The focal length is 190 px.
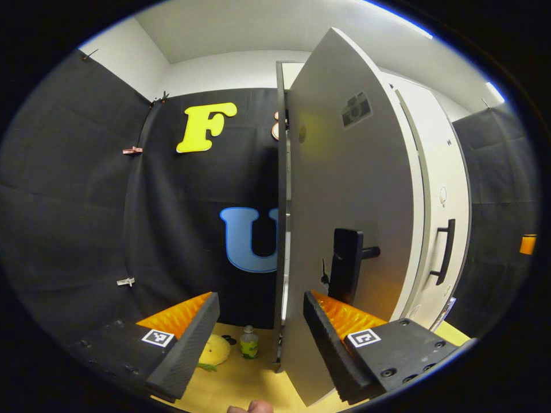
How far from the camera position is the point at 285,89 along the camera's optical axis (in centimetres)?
38.0

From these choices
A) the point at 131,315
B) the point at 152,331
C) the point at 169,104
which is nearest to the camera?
the point at 152,331

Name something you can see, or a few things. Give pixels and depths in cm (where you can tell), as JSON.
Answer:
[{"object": "small green bottle", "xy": [249, 342], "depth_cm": 47.0}, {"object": "wooden floor", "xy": [239, 384]}]

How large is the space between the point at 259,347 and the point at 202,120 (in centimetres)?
123.1

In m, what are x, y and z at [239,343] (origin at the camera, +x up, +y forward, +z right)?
(-0.681, 0.579, -0.144)

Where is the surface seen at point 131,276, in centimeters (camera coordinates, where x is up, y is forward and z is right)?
(-39.0, 63.2, -69.6)

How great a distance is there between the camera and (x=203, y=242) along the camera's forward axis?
2.504 ft

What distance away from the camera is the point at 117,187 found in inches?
24.22

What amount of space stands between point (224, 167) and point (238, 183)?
0.356 ft

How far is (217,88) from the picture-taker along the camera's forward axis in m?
0.827

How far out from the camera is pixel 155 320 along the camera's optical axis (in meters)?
0.076

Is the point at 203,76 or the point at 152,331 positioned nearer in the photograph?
the point at 152,331

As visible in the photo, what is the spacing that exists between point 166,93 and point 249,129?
26.87 inches

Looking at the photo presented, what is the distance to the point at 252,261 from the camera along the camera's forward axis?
79.0 centimetres

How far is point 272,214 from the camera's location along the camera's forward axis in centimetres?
80.6

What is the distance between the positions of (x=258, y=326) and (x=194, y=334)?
0.933m

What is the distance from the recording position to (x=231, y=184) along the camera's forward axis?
79.6 cm

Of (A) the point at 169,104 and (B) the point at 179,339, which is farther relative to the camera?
(A) the point at 169,104
